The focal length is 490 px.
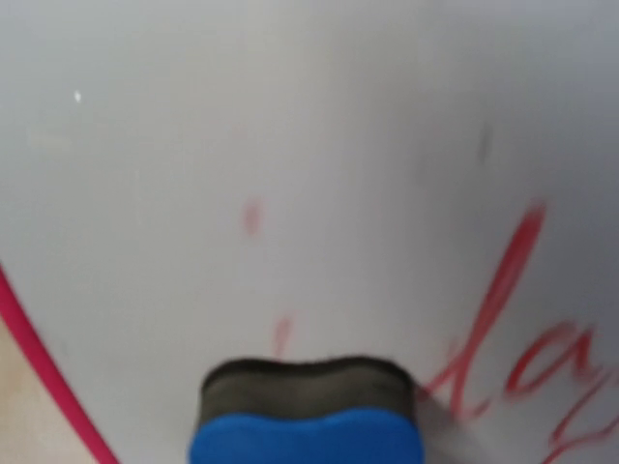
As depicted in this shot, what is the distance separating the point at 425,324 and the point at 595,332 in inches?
1.29

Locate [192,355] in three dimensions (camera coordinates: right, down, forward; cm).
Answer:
(-2.0, 2.2, 8.5)

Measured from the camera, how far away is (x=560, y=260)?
0.251 feet

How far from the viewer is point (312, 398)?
0.250 ft

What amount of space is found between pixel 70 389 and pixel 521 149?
0.092 m

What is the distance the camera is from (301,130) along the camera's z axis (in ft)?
0.232

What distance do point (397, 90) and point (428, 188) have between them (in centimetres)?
1.6

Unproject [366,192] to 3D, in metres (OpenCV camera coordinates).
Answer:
(0.009, -0.006, 0.074)

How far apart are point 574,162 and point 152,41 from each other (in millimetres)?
66

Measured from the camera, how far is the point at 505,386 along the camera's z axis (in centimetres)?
8.6

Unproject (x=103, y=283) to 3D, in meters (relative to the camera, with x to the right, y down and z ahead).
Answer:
(-0.034, 0.009, 0.081)

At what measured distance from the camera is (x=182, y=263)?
0.079m

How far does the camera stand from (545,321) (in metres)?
0.081

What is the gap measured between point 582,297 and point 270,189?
0.057 m

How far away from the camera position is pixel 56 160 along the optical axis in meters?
0.072

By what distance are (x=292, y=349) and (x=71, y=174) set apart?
46 mm

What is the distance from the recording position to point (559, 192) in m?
0.072

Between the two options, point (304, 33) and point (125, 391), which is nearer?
point (304, 33)

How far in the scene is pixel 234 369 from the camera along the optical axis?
0.276ft
